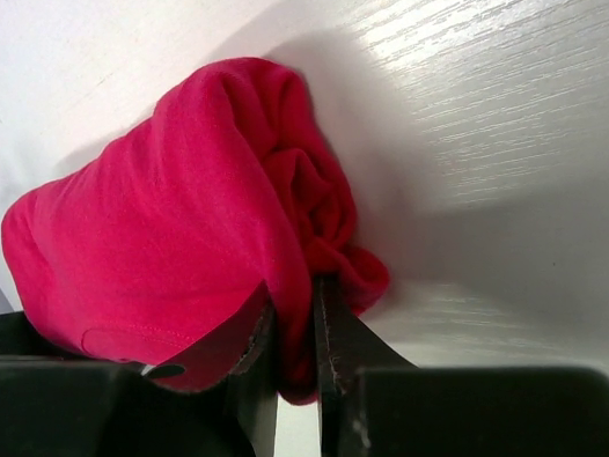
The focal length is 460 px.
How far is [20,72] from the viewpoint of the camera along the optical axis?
0.256m

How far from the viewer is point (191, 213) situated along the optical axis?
0.140 metres

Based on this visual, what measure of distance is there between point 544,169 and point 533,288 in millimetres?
32

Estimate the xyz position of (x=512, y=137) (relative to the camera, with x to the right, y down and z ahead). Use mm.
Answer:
(47, -21, 101)

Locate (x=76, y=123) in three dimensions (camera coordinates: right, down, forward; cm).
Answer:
(-12.1, -5.6, 24.1)

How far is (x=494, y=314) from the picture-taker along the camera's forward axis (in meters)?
0.124

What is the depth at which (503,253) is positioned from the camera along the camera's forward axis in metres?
0.115

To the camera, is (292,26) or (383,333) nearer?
(292,26)

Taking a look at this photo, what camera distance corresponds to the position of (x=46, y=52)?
0.226m

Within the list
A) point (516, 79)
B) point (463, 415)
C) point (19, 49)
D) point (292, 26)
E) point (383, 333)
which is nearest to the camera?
point (463, 415)

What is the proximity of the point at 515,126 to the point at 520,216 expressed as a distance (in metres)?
0.022

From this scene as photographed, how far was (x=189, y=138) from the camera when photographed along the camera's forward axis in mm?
130

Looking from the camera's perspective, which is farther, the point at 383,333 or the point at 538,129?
the point at 383,333

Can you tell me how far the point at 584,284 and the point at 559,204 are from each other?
21mm

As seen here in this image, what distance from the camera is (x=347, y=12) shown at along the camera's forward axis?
0.115m

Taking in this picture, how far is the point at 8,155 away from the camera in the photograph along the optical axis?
333 mm

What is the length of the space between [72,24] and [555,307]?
0.218 metres

